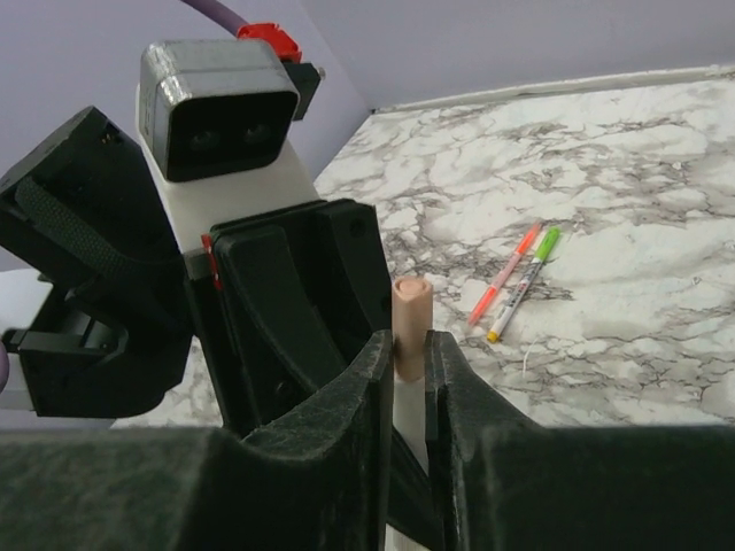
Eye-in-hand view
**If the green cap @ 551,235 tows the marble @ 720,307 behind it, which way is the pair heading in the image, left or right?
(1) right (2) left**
(2)

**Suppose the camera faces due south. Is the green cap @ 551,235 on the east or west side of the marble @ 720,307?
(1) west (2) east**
(2)

